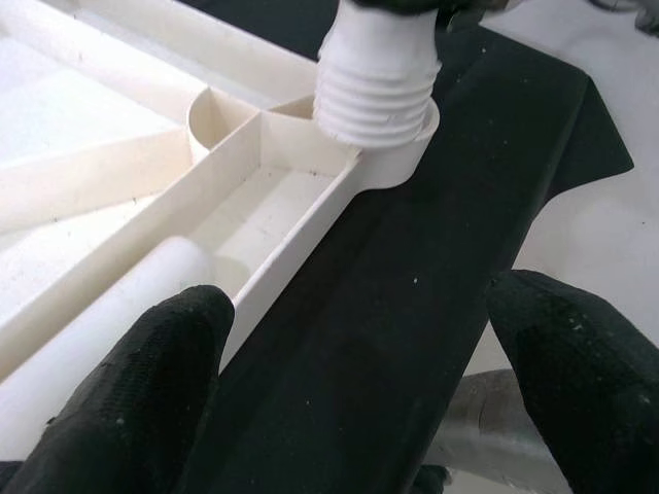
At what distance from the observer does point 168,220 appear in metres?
0.197

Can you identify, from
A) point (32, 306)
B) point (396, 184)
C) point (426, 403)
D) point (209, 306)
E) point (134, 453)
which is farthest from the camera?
point (396, 184)

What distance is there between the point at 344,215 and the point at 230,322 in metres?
0.149

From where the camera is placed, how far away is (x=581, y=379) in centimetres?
6.9

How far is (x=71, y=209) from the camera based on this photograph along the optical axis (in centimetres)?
21.6

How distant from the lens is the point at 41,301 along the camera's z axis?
0.149m

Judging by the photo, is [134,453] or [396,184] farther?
[396,184]

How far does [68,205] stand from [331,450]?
0.582 ft

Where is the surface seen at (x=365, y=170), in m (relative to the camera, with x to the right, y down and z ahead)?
(0.018, -0.044, 0.230)

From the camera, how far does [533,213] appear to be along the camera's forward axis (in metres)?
0.273

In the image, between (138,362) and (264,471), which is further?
(264,471)

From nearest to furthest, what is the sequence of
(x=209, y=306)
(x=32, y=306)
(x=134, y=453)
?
(x=134, y=453) < (x=209, y=306) < (x=32, y=306)

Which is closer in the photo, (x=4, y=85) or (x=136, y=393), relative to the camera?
(x=136, y=393)

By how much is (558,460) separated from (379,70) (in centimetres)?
14.9

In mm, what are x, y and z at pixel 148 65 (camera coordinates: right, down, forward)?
(-108, -109, 246)

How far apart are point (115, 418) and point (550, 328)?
0.243ft

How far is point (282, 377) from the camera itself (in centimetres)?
18.9

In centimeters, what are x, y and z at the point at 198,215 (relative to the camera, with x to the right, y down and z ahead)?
(-7.0, -1.8, 21.9)

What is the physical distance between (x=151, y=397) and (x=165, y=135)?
0.180m

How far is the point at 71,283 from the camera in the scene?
15.9cm

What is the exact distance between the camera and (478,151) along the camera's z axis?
0.289 metres

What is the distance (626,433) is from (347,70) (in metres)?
0.158

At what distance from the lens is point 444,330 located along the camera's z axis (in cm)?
20.8
